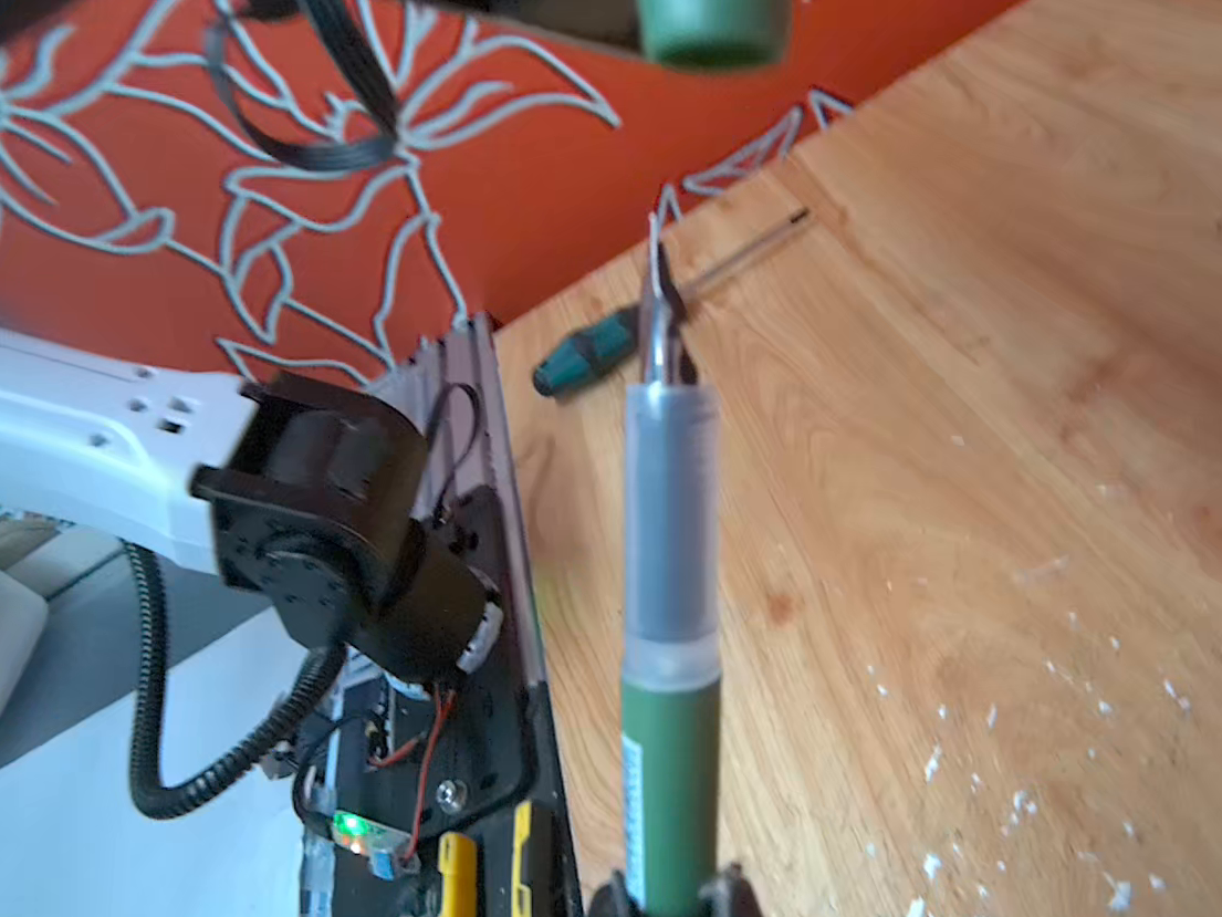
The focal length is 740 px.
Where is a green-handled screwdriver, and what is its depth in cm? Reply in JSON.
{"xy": [597, 346], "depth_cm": 48.0}
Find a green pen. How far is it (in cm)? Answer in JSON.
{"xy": [678, 573], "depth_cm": 7.8}
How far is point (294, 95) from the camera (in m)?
0.515
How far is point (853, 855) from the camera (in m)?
0.259
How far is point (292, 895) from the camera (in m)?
0.350
